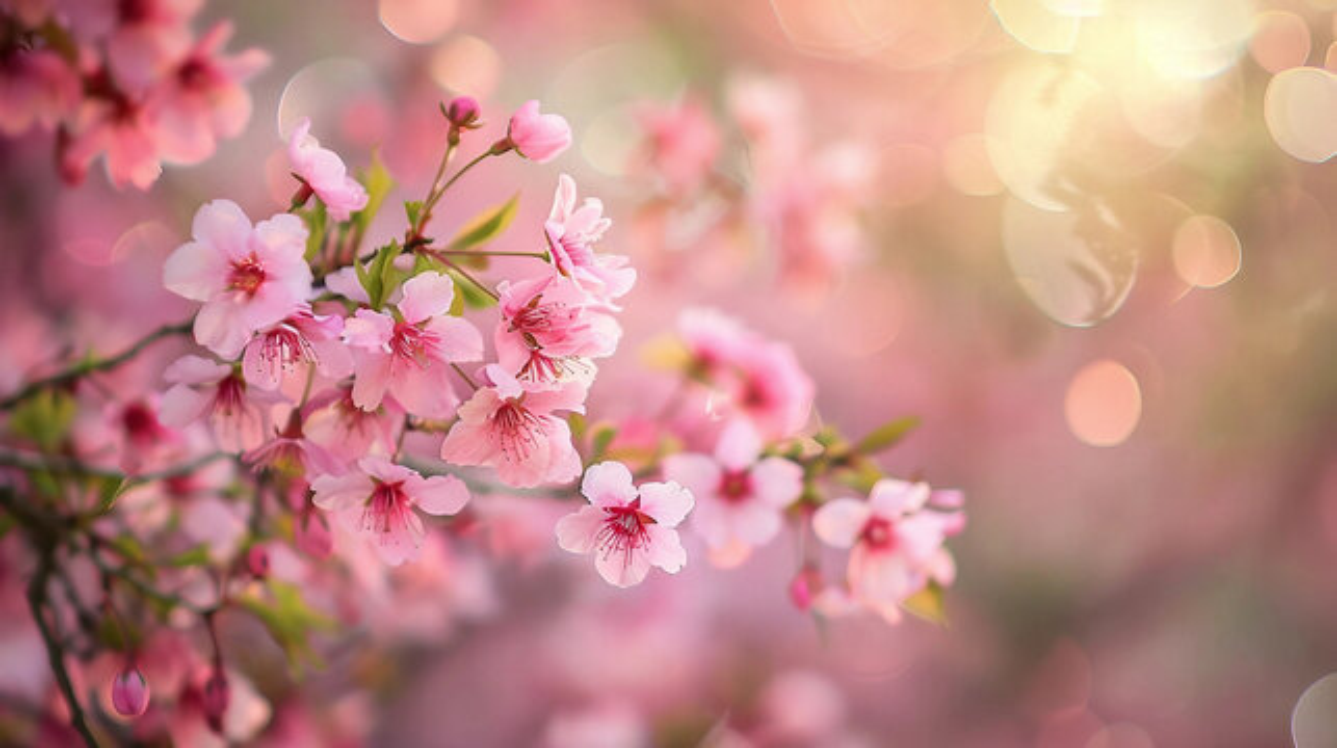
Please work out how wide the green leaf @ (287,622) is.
About 1.1 cm
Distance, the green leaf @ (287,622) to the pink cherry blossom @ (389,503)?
About 7.2 cm
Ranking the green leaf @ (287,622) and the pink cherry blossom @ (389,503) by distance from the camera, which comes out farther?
The green leaf
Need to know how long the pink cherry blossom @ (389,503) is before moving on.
About 2.9 cm
